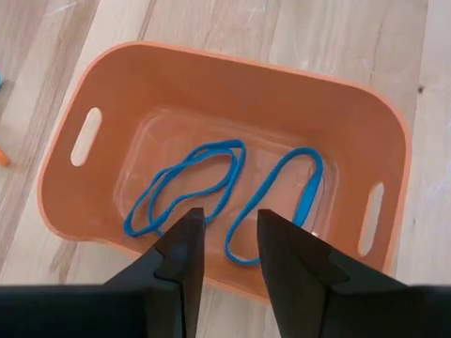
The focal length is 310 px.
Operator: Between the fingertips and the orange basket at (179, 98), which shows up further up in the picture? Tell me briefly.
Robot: The orange basket at (179, 98) is further up in the picture.
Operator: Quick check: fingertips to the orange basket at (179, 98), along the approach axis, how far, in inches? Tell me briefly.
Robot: That'd be 4 inches.
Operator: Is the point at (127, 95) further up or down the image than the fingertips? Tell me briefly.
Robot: In the image, the point at (127, 95) appears further up.
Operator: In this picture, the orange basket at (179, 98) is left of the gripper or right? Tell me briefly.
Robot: Left, judging by the image.
